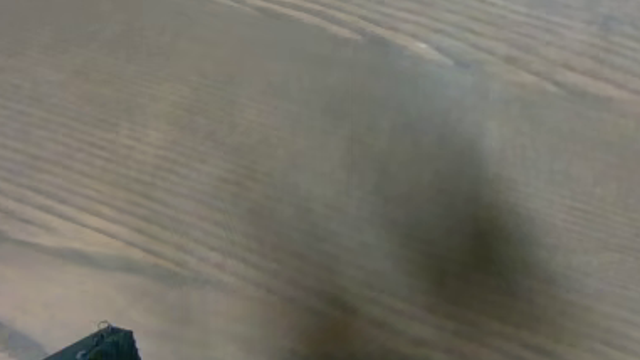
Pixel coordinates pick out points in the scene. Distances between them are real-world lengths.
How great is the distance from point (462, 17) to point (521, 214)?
15.1 centimetres

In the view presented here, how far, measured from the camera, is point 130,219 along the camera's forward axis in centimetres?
30.1

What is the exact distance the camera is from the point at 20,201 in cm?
30.9

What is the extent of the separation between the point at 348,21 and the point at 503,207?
0.539 feet

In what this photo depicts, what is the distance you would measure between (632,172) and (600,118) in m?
0.040

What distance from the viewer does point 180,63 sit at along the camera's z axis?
352 millimetres

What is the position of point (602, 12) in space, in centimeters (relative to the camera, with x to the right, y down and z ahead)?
(20.2, -12.0, 36.4)

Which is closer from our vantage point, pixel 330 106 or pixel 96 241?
pixel 96 241

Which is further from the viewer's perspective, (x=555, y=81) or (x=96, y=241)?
(x=555, y=81)

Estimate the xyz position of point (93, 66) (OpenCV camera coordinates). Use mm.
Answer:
(-138, -70, 353)

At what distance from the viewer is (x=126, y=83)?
0.346m

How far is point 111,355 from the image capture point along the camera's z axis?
3.67 inches

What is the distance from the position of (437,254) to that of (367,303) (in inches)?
1.77

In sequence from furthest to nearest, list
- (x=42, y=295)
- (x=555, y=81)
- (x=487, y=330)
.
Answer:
(x=555, y=81) > (x=42, y=295) > (x=487, y=330)

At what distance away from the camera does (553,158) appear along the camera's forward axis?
307 millimetres

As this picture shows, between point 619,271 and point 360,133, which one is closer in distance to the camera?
point 619,271

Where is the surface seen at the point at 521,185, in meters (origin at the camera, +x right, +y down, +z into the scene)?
(0.115, 0.003, 0.299)

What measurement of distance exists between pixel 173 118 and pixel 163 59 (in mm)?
47

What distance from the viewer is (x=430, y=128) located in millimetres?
321

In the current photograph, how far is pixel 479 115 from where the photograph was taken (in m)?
0.324

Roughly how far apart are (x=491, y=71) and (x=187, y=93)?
19.1cm

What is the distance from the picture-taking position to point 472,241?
28.5 centimetres

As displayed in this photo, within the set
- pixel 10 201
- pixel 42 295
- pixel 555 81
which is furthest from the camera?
pixel 555 81
